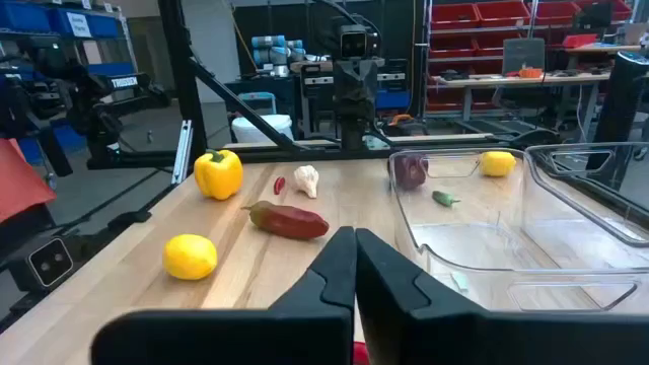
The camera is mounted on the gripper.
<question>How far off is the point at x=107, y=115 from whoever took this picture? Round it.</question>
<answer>68 cm</answer>
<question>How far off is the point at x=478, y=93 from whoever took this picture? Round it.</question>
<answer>359 cm</answer>
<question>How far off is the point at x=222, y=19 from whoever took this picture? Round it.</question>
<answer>388 cm</answer>
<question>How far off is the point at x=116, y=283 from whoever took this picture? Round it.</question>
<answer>38 cm</answer>
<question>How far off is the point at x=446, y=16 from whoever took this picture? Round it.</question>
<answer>380 cm</answer>
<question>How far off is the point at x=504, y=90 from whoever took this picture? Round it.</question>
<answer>347 cm</answer>
